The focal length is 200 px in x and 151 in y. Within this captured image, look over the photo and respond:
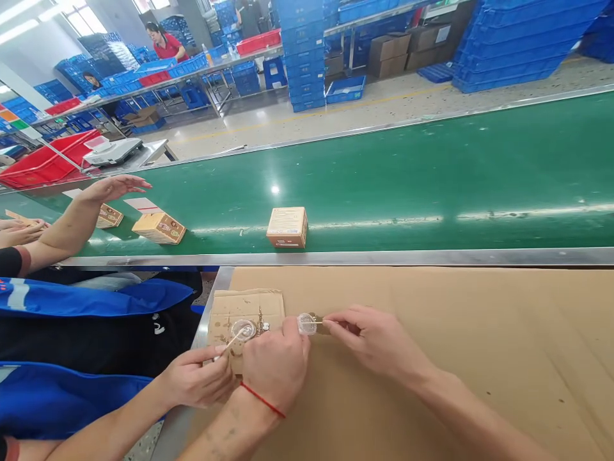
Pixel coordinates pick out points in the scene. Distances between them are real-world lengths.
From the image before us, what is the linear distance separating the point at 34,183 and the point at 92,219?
1354 millimetres

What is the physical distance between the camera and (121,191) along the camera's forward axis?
42.2 centimetres

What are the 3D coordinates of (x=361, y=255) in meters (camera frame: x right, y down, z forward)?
(0.104, 0.065, 0.440)

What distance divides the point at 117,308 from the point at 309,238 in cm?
53.6

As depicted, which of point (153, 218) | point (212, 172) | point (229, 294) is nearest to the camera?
point (229, 294)

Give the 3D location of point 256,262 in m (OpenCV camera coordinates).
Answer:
(-0.114, 0.095, 0.448)

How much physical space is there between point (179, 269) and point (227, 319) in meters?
0.41

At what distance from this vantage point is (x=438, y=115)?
0.79 metres

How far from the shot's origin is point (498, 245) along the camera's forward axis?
1.531ft

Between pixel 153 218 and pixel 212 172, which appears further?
pixel 212 172

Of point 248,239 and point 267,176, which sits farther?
point 267,176

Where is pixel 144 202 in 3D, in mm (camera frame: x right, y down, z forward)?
(-405, -94, 440)

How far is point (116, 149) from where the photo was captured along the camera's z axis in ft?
3.02

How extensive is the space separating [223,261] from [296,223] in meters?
0.21

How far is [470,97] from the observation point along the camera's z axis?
2.34m

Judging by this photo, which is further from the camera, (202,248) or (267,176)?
(267,176)

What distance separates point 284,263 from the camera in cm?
43.6

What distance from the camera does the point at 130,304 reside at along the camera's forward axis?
45.3cm

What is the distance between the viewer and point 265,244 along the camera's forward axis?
0.48 metres

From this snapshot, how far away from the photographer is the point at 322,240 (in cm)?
48.2

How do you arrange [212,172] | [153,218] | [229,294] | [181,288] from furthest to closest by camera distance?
[212,172] > [181,288] > [153,218] > [229,294]

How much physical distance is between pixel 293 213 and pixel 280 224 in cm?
4.5

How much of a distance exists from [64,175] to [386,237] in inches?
71.39
